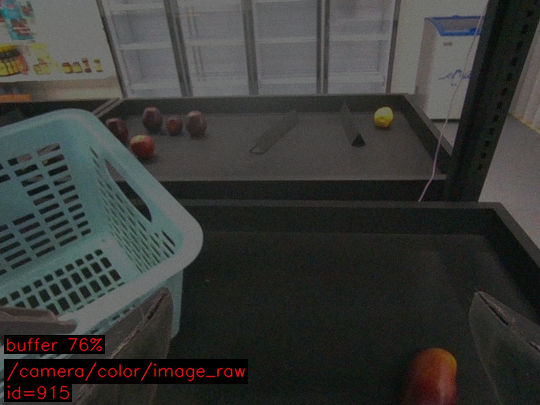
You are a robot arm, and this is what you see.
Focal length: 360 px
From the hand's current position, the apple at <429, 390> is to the right.
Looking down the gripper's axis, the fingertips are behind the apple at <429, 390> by 20.6 centimeters.
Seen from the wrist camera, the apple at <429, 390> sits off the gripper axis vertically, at 33.4 centimeters down.
